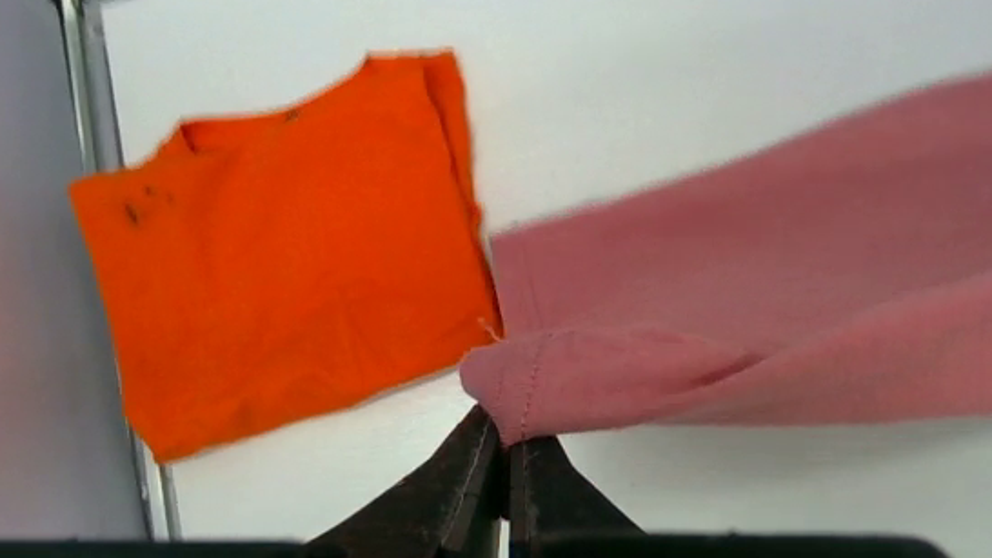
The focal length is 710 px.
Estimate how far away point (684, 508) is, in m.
0.433
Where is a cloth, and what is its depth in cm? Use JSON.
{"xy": [291, 264], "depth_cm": 46.5}
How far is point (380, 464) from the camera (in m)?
0.457
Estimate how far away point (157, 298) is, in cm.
46.6
